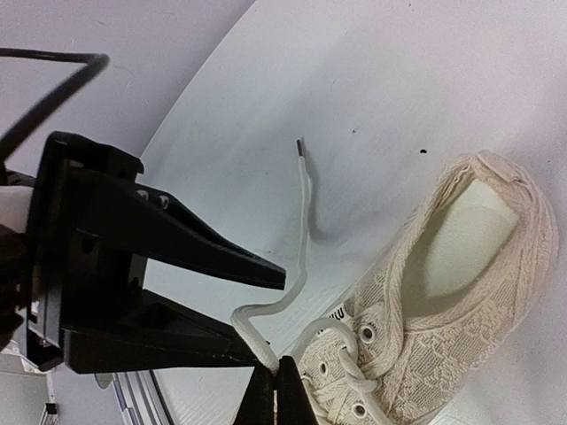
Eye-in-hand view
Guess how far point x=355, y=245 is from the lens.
It's about 7.9 in away.
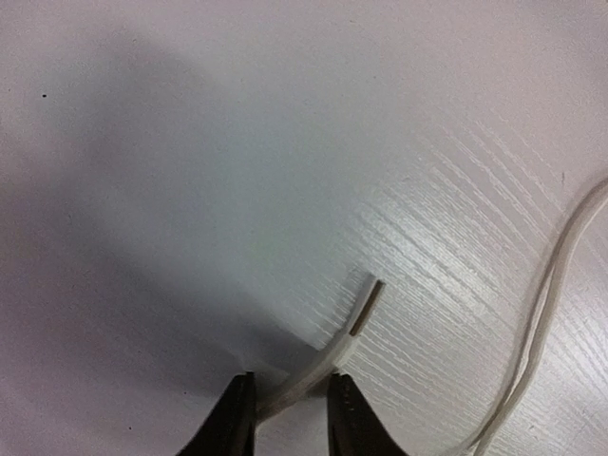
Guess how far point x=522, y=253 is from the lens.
It's about 3.6 in away.
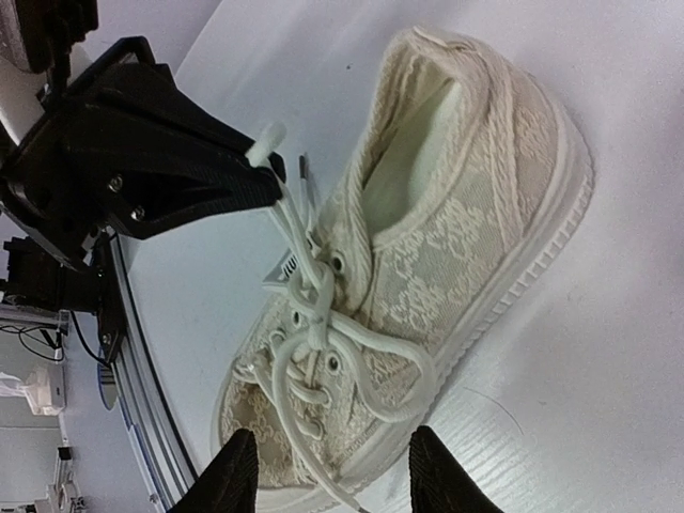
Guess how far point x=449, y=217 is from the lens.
It's about 4.0 in away.
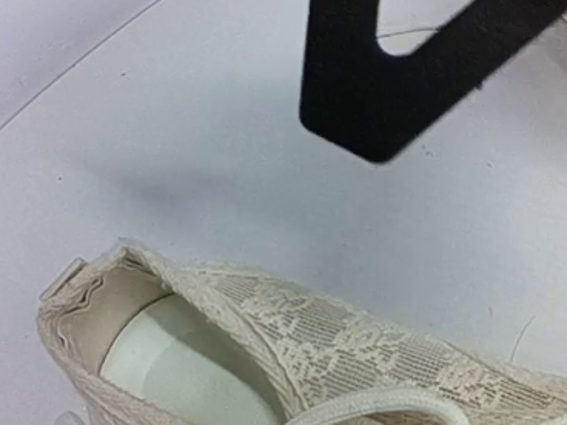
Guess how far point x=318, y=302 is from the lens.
It's about 5.1 in away.
